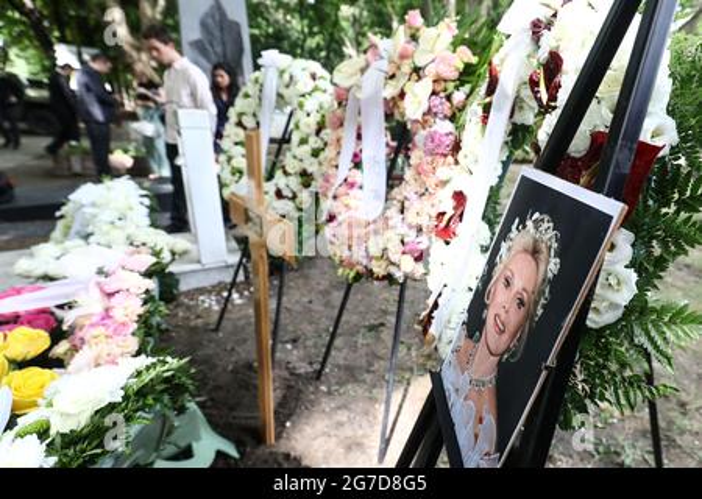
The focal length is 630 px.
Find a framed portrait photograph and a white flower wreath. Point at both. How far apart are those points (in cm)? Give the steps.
Framed portrait photograph: pixel (521, 309), depth: about 103.5 cm
White flower wreath: pixel (303, 136), depth: about 270.0 cm
Gap in the image plane: about 75.7 cm
Depth gap = 270.0 - 103.5 = 166.5 cm
Total distance = sqrt(gap in the image plane^2 + depth gap^2) = sqrt(75.7^2 + 166.5^2) = 182.9 cm
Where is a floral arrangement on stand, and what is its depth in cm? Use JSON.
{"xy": [428, 152], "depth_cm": 194.7}
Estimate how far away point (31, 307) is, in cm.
184.3
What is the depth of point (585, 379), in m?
1.145
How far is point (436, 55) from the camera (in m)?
1.948
